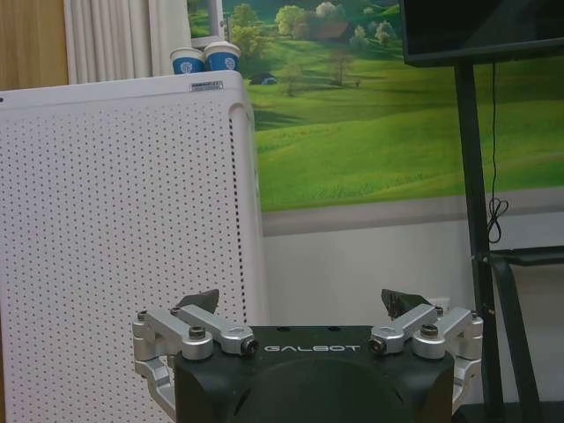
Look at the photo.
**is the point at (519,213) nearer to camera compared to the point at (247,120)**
no

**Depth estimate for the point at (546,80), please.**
around 117.2 centimetres

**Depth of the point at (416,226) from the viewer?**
around 118.0 centimetres

